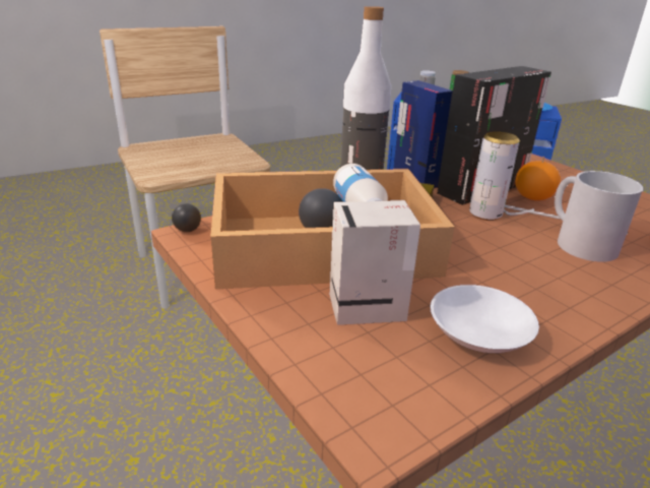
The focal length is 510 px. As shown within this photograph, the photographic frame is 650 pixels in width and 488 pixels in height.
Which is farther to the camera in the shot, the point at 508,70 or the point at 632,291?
the point at 508,70

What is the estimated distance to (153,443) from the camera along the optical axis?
4.191 feet

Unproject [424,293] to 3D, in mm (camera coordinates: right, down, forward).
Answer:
(125, 62, 643)

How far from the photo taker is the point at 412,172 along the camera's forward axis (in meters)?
0.940

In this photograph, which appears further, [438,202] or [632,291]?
[438,202]

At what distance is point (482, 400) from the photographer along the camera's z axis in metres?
0.489

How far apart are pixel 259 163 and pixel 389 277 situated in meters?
1.253

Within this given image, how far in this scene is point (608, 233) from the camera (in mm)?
707

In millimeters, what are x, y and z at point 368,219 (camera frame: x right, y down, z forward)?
(45, -26, 537)

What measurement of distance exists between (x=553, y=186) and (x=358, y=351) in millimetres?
527

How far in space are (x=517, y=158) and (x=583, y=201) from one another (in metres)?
0.233

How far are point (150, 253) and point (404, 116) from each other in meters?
1.464

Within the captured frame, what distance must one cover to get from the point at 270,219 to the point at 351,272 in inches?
11.34

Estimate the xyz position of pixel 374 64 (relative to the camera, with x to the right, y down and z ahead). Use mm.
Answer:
(77, -279, 795)

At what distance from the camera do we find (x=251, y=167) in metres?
1.700

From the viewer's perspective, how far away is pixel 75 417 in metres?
1.340

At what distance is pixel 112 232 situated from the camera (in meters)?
2.227

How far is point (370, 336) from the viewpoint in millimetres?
567

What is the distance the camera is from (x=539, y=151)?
2.302 meters

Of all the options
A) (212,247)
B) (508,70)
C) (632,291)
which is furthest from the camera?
(508,70)

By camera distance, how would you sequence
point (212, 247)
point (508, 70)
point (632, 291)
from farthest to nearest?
point (508, 70)
point (632, 291)
point (212, 247)

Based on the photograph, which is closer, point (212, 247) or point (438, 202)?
point (212, 247)

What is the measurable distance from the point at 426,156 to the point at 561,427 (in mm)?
920
